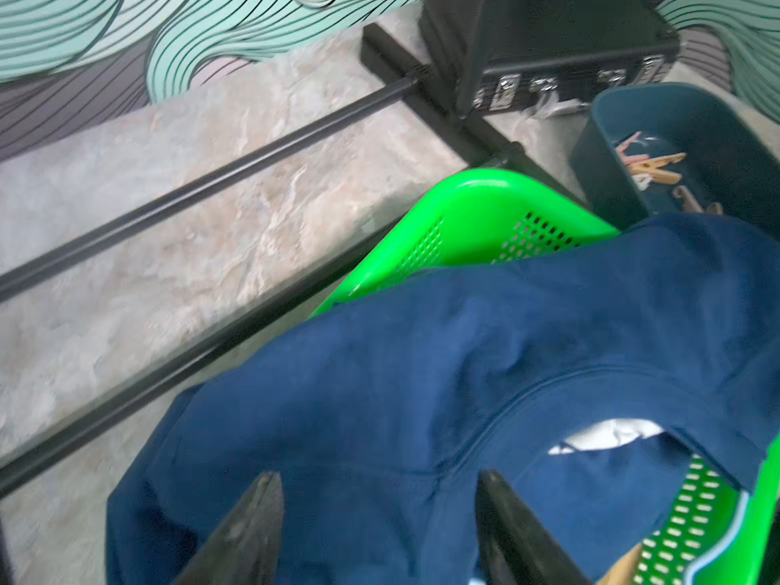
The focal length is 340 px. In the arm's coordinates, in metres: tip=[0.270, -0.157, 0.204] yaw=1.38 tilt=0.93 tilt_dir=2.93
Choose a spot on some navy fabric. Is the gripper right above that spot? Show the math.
Navy fabric: pixel (445, 375)
Going straight down, the gripper lands at: (375, 477)
Offset right in the image ≈ 0.037 m
Offset up in the image ≈ 0.045 m
Image right, in the arm's axes = (cos(yaw), sin(yaw)) = (cos(1.38), sin(1.38)) = (0.190, 0.982)
Image up, in the arm's axes = (-sin(yaw), cos(yaw)) = (-0.982, 0.190)
Move = offset right · image right + offset up · image up = 0.037 · (0.190, 0.982) + 0.045 · (-0.982, 0.190) = (-0.037, 0.045) m
Target = tip + move = (0.270, -0.157) + (-0.037, 0.045) = (0.233, -0.112) m
Distance to move = √((-0.037)² + 0.045²) = 0.058 m
Lined up (within 0.02 m)? 0.058 ≥ 0.02, so no
